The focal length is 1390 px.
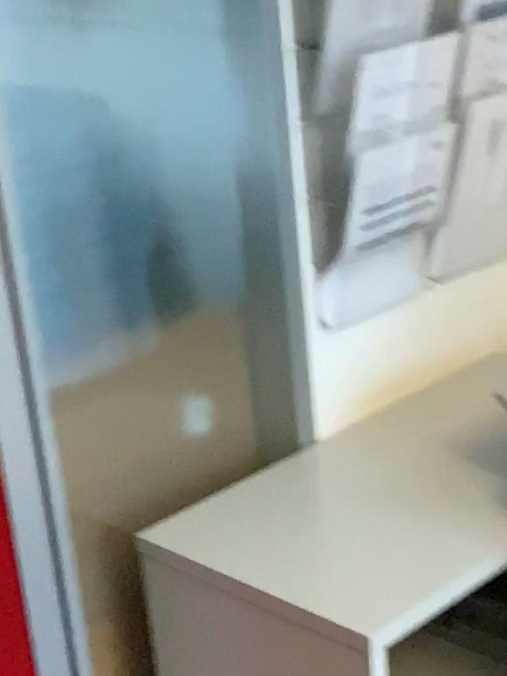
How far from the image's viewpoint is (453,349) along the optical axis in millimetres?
2228

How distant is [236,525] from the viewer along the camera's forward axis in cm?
184

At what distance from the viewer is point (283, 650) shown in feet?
5.55

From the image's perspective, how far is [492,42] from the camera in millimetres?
2026

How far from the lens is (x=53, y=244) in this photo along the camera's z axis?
6.36 feet

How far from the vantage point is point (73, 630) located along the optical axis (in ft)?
5.88

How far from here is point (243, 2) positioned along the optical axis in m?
1.86

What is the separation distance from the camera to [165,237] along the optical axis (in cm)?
279

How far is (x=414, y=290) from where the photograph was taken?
2107 mm

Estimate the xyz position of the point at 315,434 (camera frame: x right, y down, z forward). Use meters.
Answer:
(0.09, 0.15, 2.10)
